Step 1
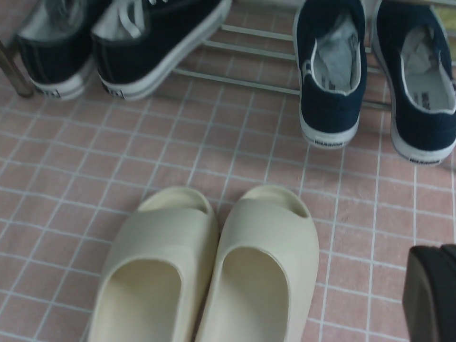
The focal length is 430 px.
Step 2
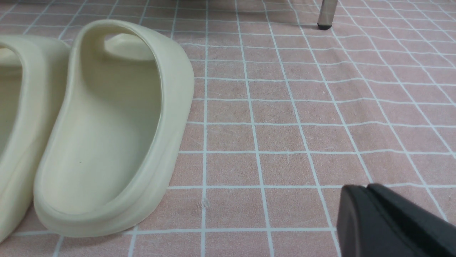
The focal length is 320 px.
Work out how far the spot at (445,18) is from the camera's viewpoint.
55 cm or so.
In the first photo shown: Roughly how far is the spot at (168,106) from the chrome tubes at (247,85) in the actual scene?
About 13 cm, straight-line.
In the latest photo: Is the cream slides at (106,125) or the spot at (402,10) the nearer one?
The closer one is the cream slides at (106,125).
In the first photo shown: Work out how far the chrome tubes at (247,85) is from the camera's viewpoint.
Roughly 69 cm from the viewpoint.
